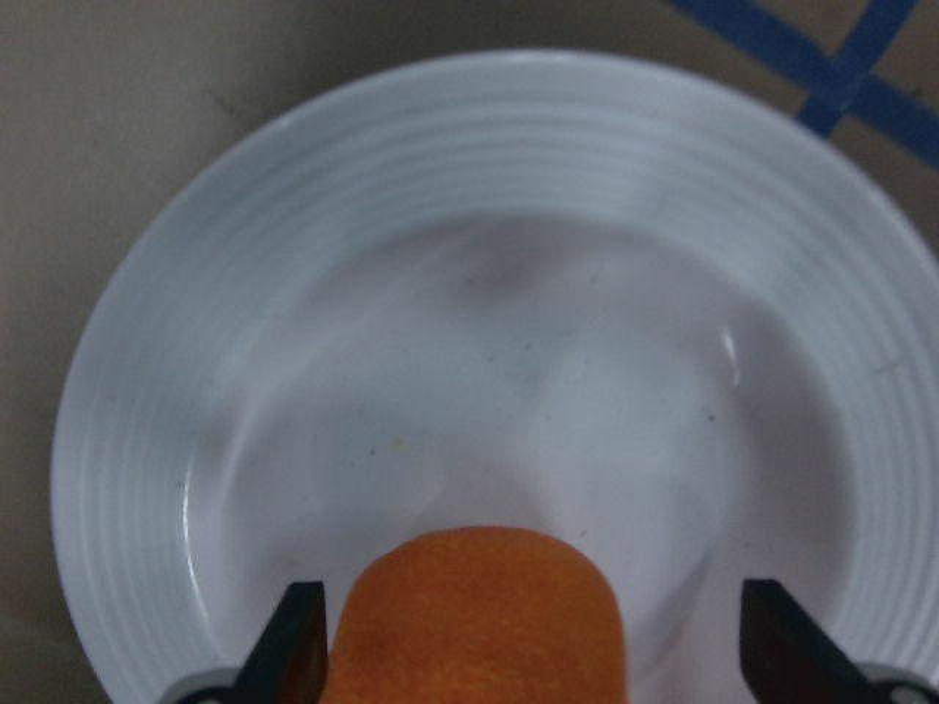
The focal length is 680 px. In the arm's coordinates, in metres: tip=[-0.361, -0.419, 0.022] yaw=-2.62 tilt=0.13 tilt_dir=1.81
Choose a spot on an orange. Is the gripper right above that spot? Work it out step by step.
Orange: at (471, 615)
Spot straight below the gripper: (526, 598)
Error right in the picture: about -0.012 m
Error up in the picture: about 0.003 m
Picture right, in the arm's axes = (cos(yaw), sin(yaw)) = (cos(-2.62), sin(-2.62)) = (-0.867, -0.498)
Picture up, in the arm's axes = (-sin(yaw), cos(yaw)) = (0.498, -0.867)
Move = error right * picture right + error up * picture up = -0.012 * (-0.867, -0.498) + 0.003 * (0.498, -0.867) = (0.012, 0.003) m
Target = tip + move = (-0.361, -0.419) + (0.012, 0.003) = (-0.349, -0.416) m
Distance to move = sqrt(0.012^2 + 0.003^2) = 0.012 m
Lined up (within 0.02 m)? 0.012 < 0.02, so yes
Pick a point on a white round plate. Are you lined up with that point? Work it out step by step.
White round plate: at (565, 294)
Spot straight below the gripper: (526, 598)
Error right in the picture: about 0.011 m
Error up in the picture: about 0.069 m
Picture right, in the arm's axes = (cos(yaw), sin(yaw)) = (cos(-2.62), sin(-2.62)) = (-0.867, -0.498)
Picture up, in the arm's axes = (-sin(yaw), cos(yaw)) = (0.498, -0.867)
Move = error right * picture right + error up * picture up = 0.011 * (-0.867, -0.498) + 0.069 * (0.498, -0.867) = (0.025, -0.065) m
Target = tip + move = (-0.361, -0.419) + (0.025, -0.065) = (-0.336, -0.484) m
Distance to move = sqrt(0.025^2 + (-0.065)^2) = 0.070 m
Lined up (within 0.02 m)? 0.070 >= 0.02, so no
